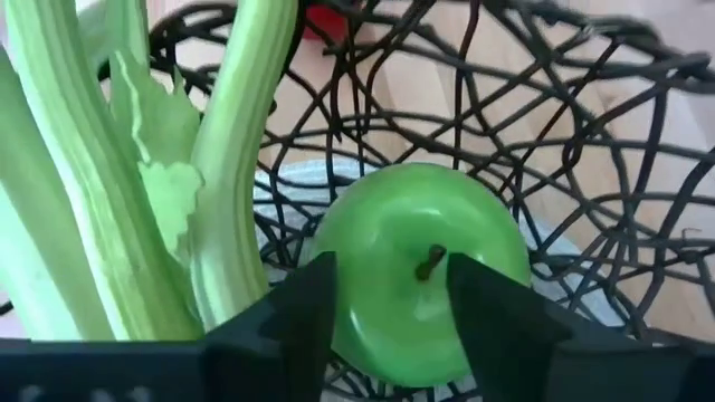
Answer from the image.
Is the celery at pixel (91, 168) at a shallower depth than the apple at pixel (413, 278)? Yes.
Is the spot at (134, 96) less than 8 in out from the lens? Yes.
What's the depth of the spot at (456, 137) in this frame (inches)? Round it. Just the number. 8
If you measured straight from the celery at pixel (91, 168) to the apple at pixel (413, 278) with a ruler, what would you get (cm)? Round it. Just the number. 9
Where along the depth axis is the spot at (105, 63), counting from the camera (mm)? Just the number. 97
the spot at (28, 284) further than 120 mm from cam No.
